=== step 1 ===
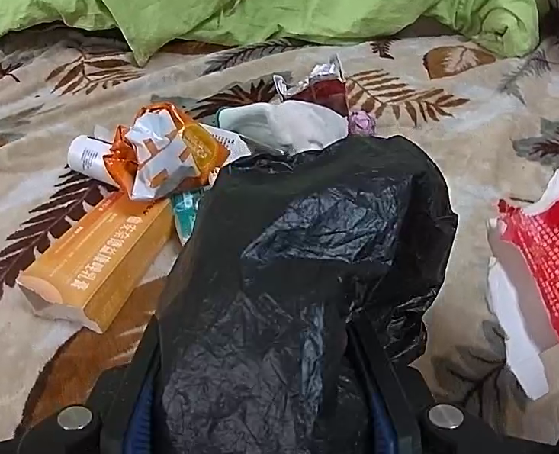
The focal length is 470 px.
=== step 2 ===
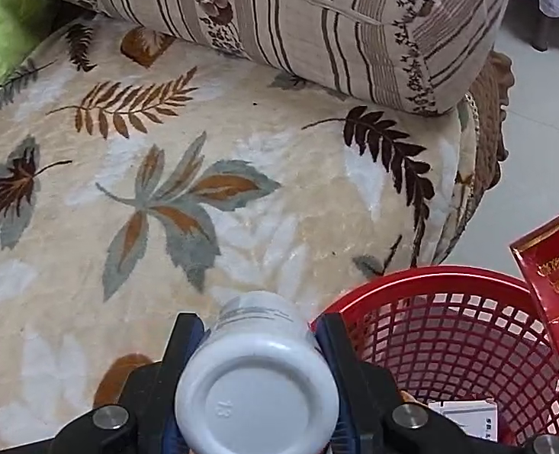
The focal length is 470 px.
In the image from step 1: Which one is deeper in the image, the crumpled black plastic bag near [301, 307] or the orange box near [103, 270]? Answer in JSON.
{"answer": "orange box"}

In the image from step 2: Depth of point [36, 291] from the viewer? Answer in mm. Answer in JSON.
{"answer_mm": 299}

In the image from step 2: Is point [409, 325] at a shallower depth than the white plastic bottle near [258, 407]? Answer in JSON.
{"answer": false}

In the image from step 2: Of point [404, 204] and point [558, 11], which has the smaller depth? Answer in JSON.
{"answer": "point [404, 204]"}

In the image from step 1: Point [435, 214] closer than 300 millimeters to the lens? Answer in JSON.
{"answer": true}

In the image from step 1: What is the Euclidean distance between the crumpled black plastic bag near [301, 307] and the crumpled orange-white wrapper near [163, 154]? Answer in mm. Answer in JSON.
{"answer_mm": 195}

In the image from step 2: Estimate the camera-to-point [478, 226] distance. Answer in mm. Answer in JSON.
{"answer_mm": 908}

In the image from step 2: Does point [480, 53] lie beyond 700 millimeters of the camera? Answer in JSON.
{"answer": false}

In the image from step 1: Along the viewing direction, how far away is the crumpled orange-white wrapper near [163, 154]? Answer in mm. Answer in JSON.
{"answer_mm": 265}

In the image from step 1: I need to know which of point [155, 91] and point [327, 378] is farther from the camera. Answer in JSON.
{"answer": "point [155, 91]"}

